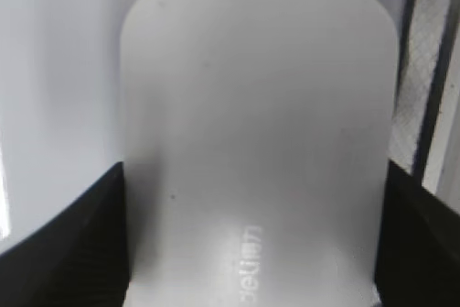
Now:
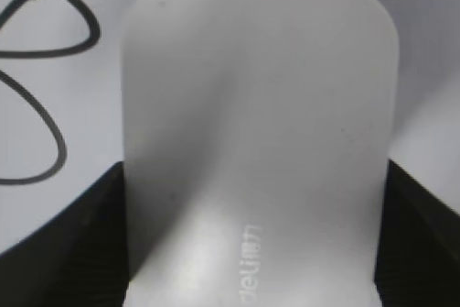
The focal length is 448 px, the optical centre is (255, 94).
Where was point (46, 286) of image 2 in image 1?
on the gripper
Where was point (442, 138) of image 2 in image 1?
out of view
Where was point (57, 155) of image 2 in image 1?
out of view
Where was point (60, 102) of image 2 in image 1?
out of view
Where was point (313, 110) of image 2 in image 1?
out of view
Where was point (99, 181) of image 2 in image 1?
on the gripper
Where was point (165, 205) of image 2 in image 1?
moved
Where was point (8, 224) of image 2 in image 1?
out of view
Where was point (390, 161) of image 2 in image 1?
on the gripper
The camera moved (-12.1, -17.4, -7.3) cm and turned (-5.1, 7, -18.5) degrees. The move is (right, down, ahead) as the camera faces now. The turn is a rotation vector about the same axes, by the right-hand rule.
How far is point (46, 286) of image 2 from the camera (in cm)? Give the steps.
In image 1: it moves with the camera, so can't triangulate
Depth ≈ 6.7 cm
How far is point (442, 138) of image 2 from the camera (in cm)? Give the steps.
In image 1: out of view, so can't triangulate
Depth ≈ 15.3 cm
